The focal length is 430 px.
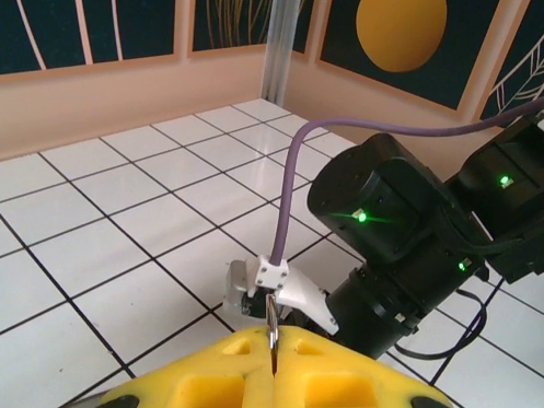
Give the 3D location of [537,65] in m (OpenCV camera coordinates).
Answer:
(0.409, -0.214, 0.661)

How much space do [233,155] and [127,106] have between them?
0.704ft

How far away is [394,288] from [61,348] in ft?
0.960

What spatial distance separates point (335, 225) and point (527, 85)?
1.915ft

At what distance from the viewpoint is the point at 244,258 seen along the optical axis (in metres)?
0.520

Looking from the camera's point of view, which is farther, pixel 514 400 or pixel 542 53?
pixel 542 53

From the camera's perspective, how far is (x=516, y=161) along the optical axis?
26.8 centimetres

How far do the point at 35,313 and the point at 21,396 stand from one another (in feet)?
0.284

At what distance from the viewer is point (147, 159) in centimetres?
67.5

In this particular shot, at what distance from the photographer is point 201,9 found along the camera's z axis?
782mm

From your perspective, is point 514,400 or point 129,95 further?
point 129,95

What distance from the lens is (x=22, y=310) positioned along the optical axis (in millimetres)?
409

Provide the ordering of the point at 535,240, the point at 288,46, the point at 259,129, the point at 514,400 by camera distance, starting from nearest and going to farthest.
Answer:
the point at 535,240 → the point at 514,400 → the point at 259,129 → the point at 288,46

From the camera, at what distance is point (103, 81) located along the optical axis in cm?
70.3

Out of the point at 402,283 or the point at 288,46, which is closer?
the point at 402,283

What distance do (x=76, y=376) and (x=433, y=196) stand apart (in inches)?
12.56

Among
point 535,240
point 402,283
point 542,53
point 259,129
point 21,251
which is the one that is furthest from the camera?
point 259,129

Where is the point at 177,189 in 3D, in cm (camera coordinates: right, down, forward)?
(-13.5, -2.1, 61.9)

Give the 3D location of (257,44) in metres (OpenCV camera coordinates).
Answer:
(-0.031, -0.348, 0.931)

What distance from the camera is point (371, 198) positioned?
0.840 feet

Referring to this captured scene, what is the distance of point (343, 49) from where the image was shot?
875 mm

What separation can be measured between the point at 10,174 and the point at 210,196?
0.907ft

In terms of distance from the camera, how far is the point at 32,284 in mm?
435
